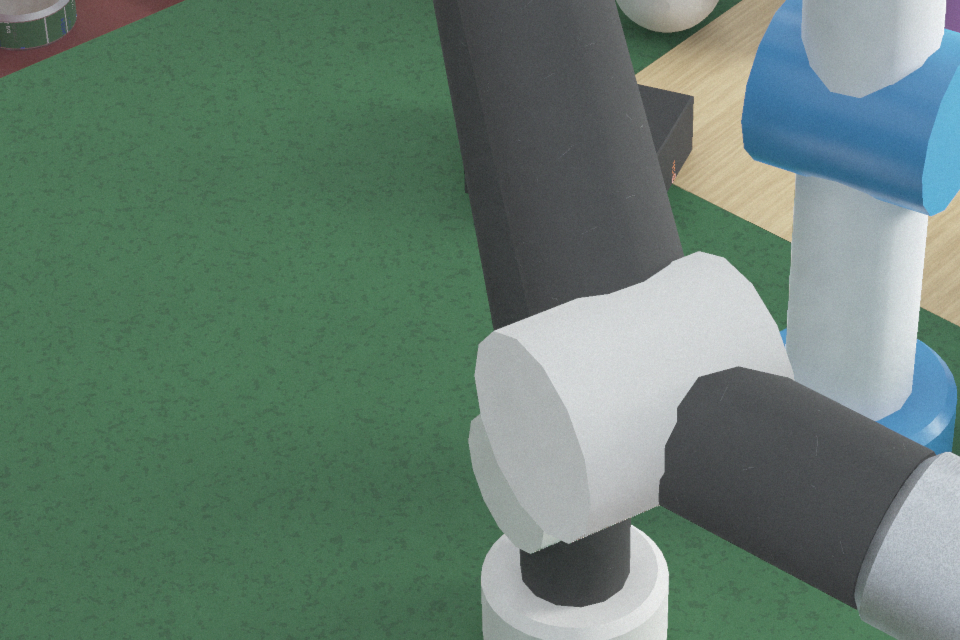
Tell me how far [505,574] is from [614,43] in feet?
1.251

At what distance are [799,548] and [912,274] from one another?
1.517 ft

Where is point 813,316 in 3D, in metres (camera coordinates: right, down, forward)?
(0.126, -0.001, 1.140)

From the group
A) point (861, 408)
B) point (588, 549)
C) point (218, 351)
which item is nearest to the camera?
point (588, 549)

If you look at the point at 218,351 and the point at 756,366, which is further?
the point at 218,351

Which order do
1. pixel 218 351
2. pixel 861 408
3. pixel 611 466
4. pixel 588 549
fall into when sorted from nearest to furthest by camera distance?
pixel 611 466, pixel 588 549, pixel 861 408, pixel 218 351

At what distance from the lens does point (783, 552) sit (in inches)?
26.91

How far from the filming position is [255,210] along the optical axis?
133.4 centimetres

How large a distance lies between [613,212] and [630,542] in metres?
0.390

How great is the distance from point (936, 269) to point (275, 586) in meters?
0.332

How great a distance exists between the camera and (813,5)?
105.5 centimetres

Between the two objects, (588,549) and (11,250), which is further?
(11,250)

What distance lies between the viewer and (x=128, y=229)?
4.348 ft

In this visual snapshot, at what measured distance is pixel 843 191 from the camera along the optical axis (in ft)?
3.594

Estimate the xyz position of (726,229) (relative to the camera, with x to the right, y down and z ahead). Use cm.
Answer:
(10.8, -4.0, 131.7)

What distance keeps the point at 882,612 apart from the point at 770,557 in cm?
3.0

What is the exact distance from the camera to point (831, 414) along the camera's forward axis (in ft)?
2.249

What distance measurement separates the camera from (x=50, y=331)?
127.2cm

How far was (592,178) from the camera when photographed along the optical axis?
72.7 cm

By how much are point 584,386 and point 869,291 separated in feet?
1.506

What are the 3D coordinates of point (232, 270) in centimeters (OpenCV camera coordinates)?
(-10.7, -2.1, 130.2)

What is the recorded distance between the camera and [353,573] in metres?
1.157

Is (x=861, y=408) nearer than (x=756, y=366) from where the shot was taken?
No
